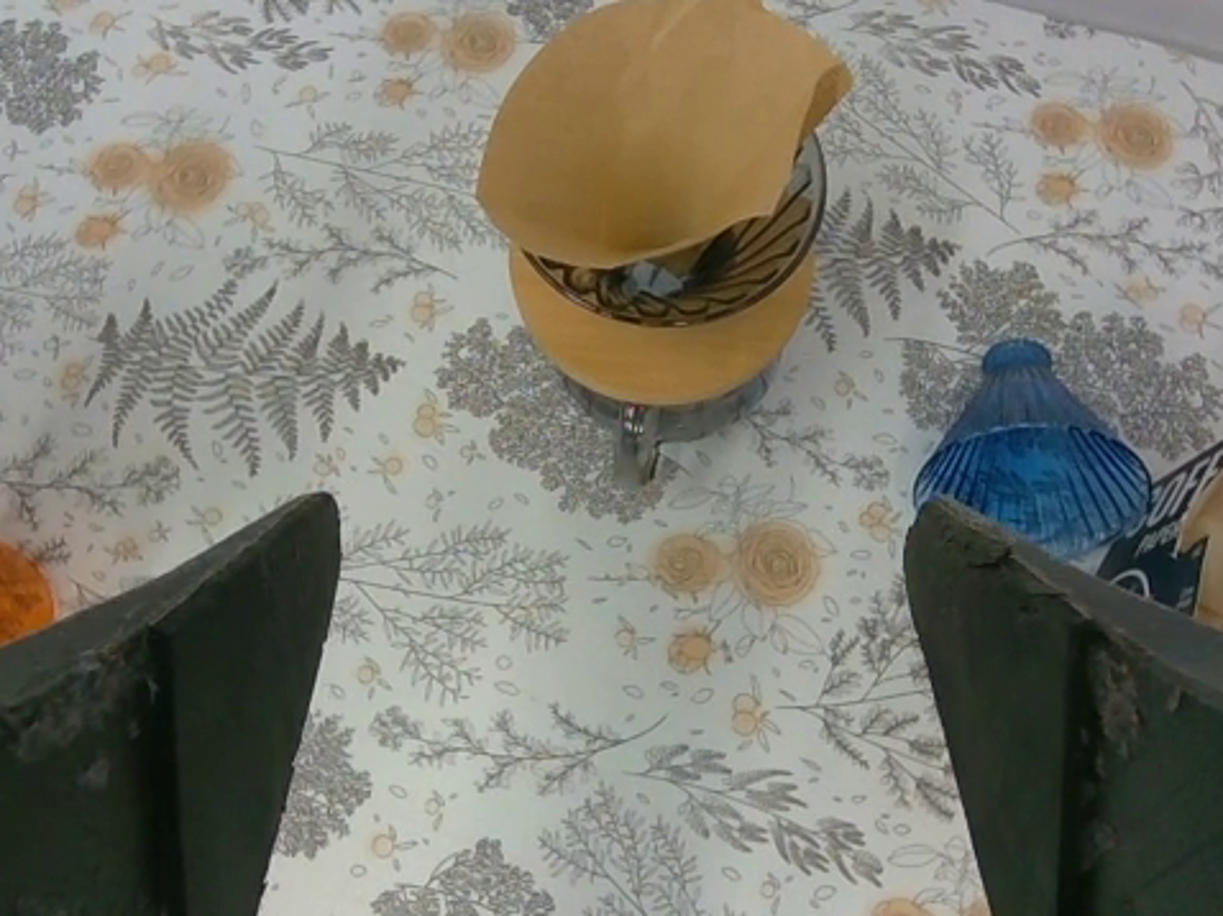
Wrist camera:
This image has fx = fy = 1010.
Operator: Compute the depth of the brown paper coffee filter at column 651, row 131 in camera coordinates.
Robot: Its depth is about 0.366 meters.
Operator: What's the minimum gripper opening that fits around the brown paper coffee filter at column 651, row 131?
Robot: The brown paper coffee filter at column 651, row 131: about 0.111 meters.
